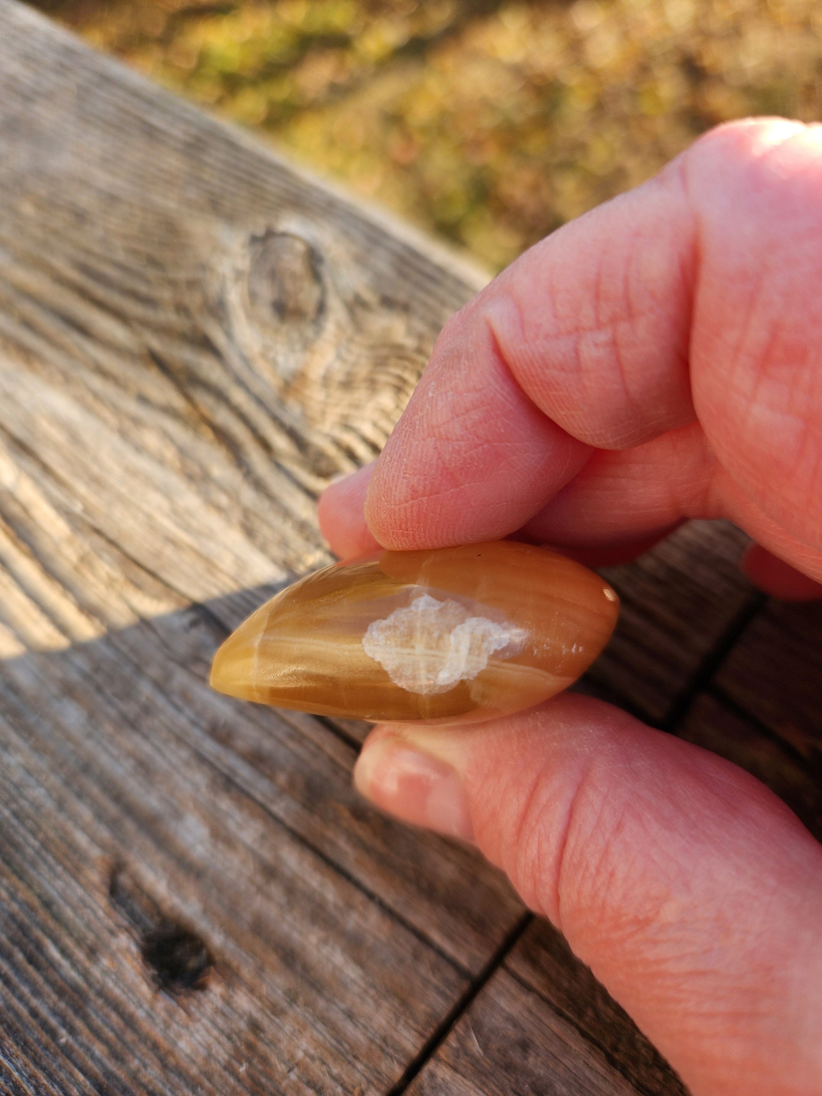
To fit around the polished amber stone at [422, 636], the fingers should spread 1.9 cm.
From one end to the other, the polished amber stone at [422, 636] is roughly 4.5 cm.
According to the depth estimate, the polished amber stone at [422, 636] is 11.8 cm from the camera.
